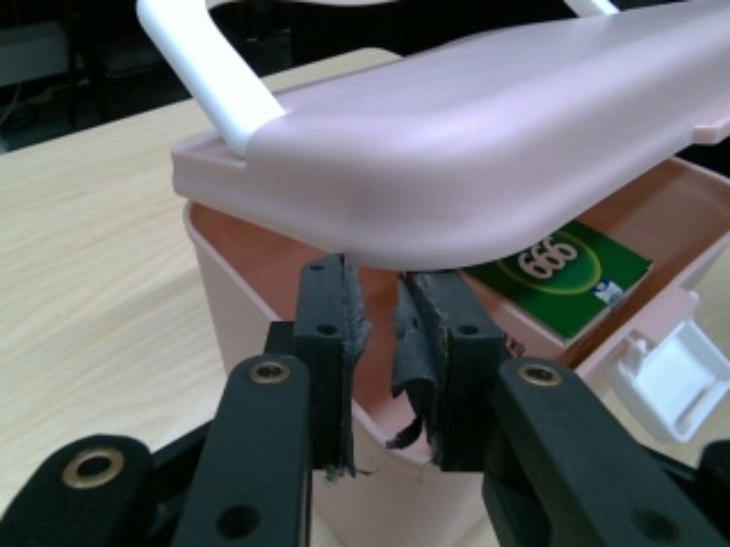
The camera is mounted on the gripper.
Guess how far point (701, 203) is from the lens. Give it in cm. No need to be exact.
approx. 25 centimetres
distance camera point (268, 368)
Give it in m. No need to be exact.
approx. 0.07 metres
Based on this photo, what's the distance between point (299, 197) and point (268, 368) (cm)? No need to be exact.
approx. 6 centimetres
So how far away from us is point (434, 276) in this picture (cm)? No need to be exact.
approx. 10 centimetres
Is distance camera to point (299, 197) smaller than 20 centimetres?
yes
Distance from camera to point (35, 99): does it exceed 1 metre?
yes
